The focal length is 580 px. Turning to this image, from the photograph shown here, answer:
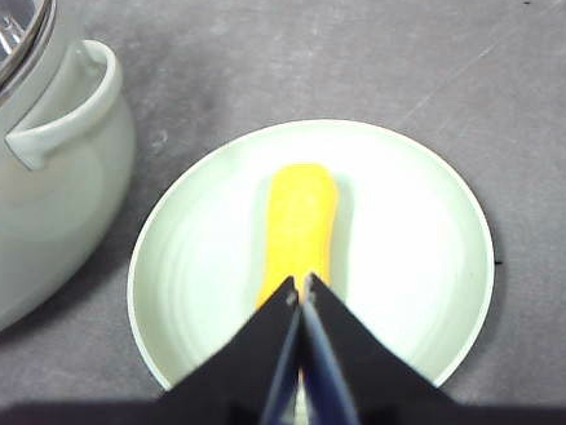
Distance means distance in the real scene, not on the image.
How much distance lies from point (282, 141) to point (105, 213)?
4.68 inches

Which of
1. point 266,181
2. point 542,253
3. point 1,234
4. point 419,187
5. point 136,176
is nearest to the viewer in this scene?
point 1,234

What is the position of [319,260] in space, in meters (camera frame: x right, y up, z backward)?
(0.019, -0.025, -0.308)

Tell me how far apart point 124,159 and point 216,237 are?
7.2 centimetres

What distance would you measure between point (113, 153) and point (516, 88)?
0.27 m

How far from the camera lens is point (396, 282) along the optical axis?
1.063ft

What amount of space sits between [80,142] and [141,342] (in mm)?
107

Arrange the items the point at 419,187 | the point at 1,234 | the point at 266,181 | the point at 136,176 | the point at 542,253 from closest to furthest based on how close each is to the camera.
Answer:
the point at 1,234 < the point at 542,253 < the point at 419,187 < the point at 266,181 < the point at 136,176

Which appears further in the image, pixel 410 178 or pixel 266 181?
pixel 266 181

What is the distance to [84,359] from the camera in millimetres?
334

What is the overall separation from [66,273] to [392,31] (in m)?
0.30

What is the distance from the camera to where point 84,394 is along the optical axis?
322mm

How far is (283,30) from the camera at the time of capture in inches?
18.94

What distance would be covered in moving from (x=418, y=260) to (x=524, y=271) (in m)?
0.06

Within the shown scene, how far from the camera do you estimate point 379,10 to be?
1.561 feet

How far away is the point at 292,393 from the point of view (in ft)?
0.38

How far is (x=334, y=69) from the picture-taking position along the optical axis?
1.455 feet

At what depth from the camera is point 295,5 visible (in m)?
0.50

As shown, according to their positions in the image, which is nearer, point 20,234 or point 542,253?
point 20,234

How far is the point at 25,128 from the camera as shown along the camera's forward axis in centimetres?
27.7

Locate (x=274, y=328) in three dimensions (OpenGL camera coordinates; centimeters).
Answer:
(-0.1, -2.0, -10.3)

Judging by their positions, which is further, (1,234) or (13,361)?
(13,361)

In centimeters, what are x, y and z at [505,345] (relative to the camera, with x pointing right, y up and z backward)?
(11.3, -6.8, -29.8)
